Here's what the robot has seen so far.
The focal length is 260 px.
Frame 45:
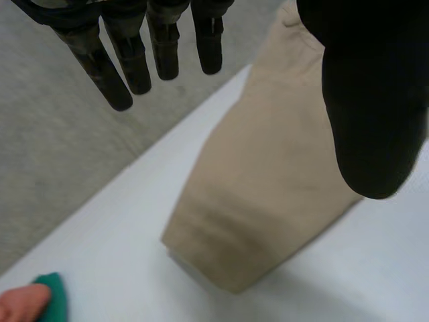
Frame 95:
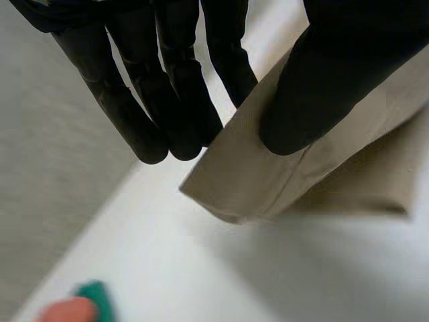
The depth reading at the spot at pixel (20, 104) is forty-eight centimetres.
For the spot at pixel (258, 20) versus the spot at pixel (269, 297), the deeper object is the spot at pixel (258, 20).
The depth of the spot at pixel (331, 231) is twenty centimetres.
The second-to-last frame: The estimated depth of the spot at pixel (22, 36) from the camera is fifty-three centimetres.
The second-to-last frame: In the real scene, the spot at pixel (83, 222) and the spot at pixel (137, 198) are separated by fifteen centimetres, point to point.
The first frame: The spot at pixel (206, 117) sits sixty-seven centimetres from the camera.
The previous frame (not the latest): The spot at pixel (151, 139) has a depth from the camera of seventy-two centimetres.
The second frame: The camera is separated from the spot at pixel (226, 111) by forty-seven centimetres.
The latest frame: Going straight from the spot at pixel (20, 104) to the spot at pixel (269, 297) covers fifty-three centimetres.
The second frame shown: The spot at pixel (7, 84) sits forty-six centimetres from the camera.
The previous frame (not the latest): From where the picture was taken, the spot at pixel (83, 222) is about fifty-five centimetres away.
